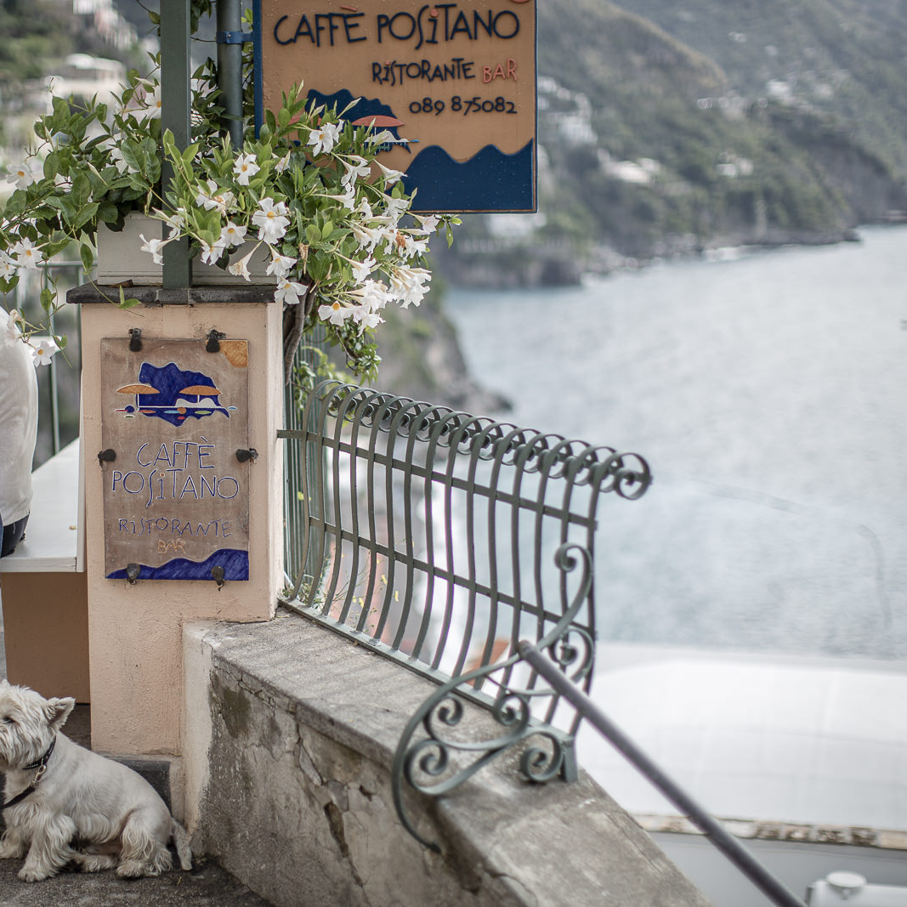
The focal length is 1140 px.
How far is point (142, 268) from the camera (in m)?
2.561
